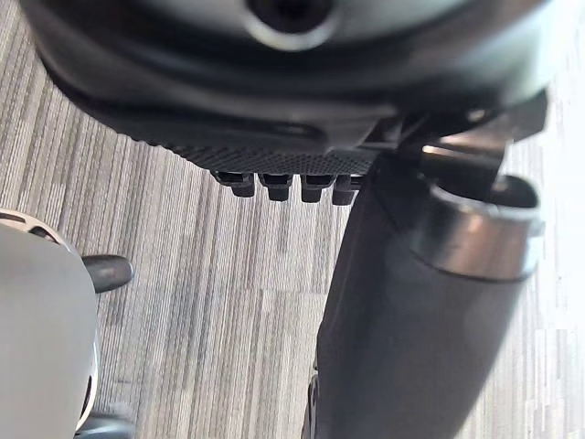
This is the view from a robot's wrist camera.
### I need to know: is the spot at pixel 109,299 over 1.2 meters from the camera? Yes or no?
no

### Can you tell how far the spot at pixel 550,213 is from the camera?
roughly 1.251 meters

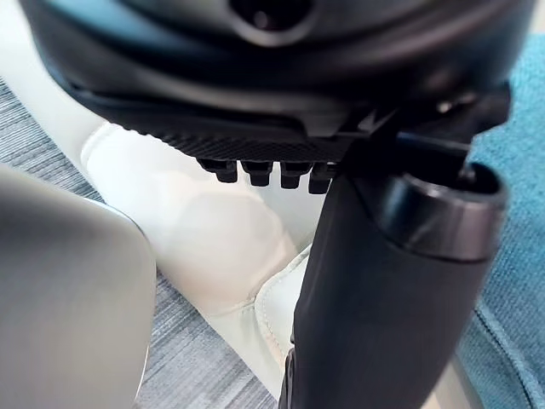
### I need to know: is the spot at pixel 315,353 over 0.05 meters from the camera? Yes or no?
yes

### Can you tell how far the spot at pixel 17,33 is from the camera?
roughly 0.147 meters

